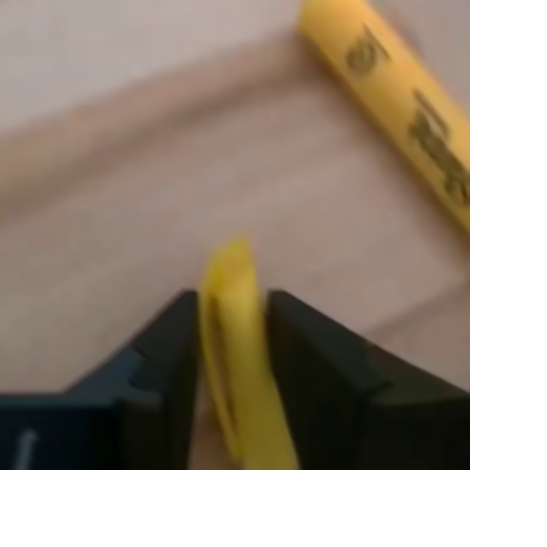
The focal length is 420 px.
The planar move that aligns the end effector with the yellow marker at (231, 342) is 0.002 metres left and 0.004 metres down.
